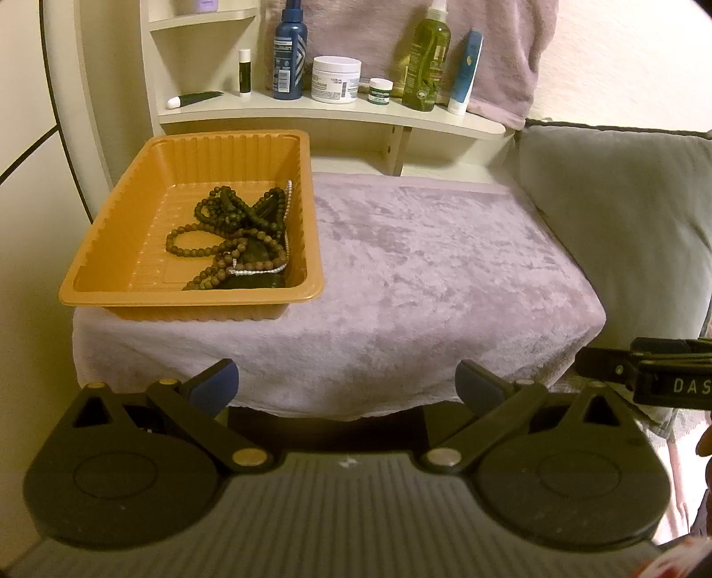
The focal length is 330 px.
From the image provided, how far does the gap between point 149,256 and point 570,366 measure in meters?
0.567

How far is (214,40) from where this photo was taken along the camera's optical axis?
356 millimetres

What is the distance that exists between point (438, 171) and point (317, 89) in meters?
0.244

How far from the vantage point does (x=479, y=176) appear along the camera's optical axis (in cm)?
53.2

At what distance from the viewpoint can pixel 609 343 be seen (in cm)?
35.0

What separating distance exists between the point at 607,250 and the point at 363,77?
425 mm

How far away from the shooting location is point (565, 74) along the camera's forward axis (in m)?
0.442

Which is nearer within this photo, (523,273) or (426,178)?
(523,273)

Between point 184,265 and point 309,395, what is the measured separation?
0.618 ft

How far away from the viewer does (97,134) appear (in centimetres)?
39.5

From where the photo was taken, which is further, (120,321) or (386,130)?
(386,130)

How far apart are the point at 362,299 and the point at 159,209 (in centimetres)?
27.9

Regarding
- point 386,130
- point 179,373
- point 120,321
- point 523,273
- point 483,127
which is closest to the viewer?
point 120,321

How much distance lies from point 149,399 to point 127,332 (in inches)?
9.42

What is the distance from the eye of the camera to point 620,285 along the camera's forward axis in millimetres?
330

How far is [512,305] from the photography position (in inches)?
13.06

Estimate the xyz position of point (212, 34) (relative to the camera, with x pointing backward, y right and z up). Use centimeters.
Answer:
(-34.7, -19.9, 36.0)

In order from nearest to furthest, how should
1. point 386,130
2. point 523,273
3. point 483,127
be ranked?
point 523,273 < point 483,127 < point 386,130

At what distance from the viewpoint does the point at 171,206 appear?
1.207 ft

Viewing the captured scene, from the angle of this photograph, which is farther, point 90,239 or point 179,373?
point 179,373

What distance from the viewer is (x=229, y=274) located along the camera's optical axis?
0.258 meters

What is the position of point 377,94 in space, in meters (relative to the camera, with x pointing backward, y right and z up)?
(-0.407, 0.038, 0.262)

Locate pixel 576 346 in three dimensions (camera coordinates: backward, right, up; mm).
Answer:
(-356, 298, -83)
